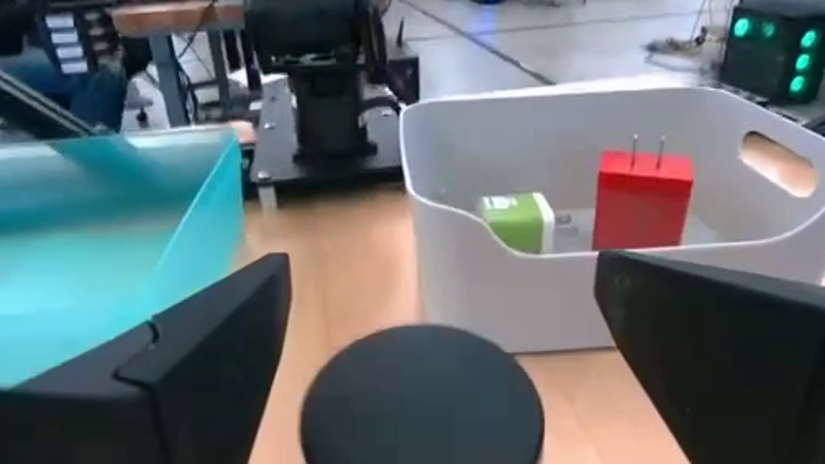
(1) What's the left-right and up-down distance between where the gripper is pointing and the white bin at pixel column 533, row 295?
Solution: Centering the claw on the white bin at pixel column 533, row 295 means moving it 46 mm to the right and 67 mm down.
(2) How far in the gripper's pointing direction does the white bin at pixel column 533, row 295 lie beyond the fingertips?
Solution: Moving straight along its axis, the tool tip reaches the level of the white bin at pixel column 533, row 295 after 99 mm.
